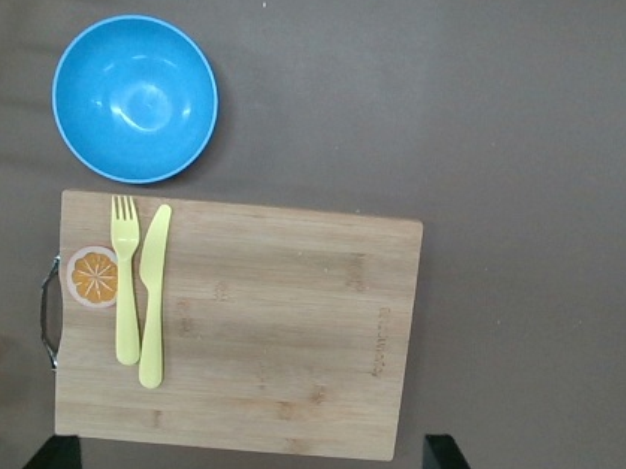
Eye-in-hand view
- Compute the depth of the cutting board at 256,327 in camera coordinates. Use inches. A rough figure will do. Not visible? Then just say none.
- Around 21 inches
- How far does the camera sit from the spot at 296,356? Use inches. A rough figure will do.
- Around 22 inches
